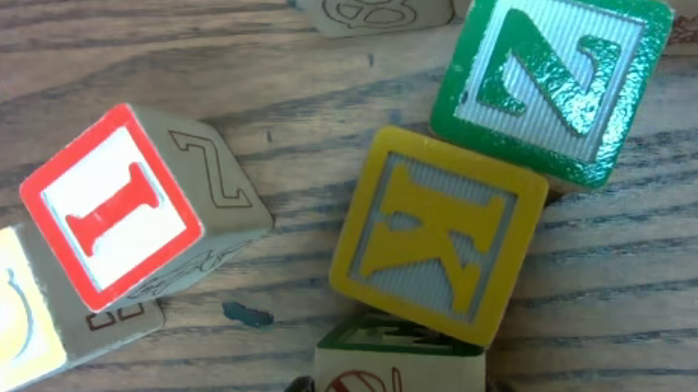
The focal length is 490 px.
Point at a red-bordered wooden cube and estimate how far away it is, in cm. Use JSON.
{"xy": [147, 208], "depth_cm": 9.0}
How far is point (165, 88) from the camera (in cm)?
12.1
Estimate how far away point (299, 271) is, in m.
0.117
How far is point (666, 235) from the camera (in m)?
0.103
